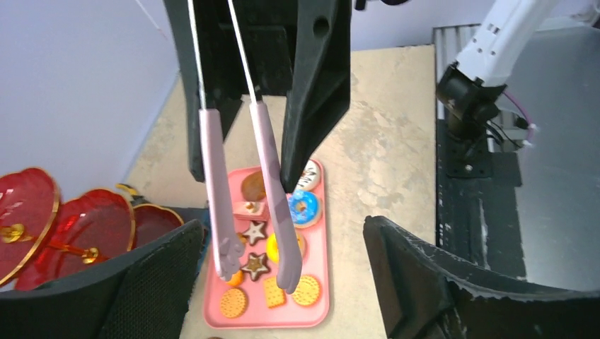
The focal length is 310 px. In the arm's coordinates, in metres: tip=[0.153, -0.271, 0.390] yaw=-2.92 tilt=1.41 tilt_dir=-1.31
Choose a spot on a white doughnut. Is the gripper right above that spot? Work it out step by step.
White doughnut: pixel (309, 180)
Where the gripper would land: (290, 225)
Error right in the image: about -0.077 m (measured parallel to the ground, though from here the point appears right of the landing spot)
Error up in the image: about 0.236 m
Image right, in the arm's axes = (cos(yaw), sin(yaw)) = (cos(-2.92), sin(-2.92)) = (-0.976, -0.220)
Image up, in the arm's axes = (-sin(yaw), cos(yaw)) = (0.220, -0.976)
Move = error right * image right + error up * image up = -0.077 * (-0.976, -0.220) + 0.236 * (0.220, -0.976) = (0.127, -0.213) m
Goal = tip + move = (0.153, -0.271) + (0.127, -0.213) = (0.280, -0.484) m
Distance to move = sqrt(0.127^2 + (-0.213)^2) = 0.248 m
Lined up (within 0.02 m)? 0.248 >= 0.02, so no
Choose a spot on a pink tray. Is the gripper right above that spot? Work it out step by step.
Pink tray: pixel (290, 316)
Where the gripper would land: (290, 225)
Error right in the image: about -0.121 m
Error up in the image: about 0.010 m (measured parallel to the ground, though from here the point appears below the landing spot)
Image right, in the arm's axes = (cos(yaw), sin(yaw)) = (cos(-2.92), sin(-2.92)) = (-0.976, -0.220)
Image up, in the arm's axes = (-sin(yaw), cos(yaw)) = (0.220, -0.976)
Move = error right * image right + error up * image up = -0.121 * (-0.976, -0.220) + 0.010 * (0.220, -0.976) = (0.120, 0.017) m
Goal = tip + move = (0.153, -0.271) + (0.120, 0.017) = (0.273, -0.254) m
Distance to move = sqrt(0.120^2 + 0.017^2) = 0.121 m
Lined up (within 0.02 m)? 0.121 >= 0.02, so no
